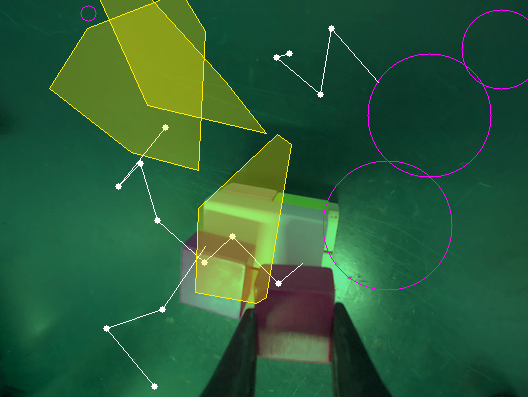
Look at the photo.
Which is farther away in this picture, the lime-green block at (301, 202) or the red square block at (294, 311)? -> the lime-green block
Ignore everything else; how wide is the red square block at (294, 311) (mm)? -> 28 millimeters
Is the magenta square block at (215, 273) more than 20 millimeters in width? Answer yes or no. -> yes
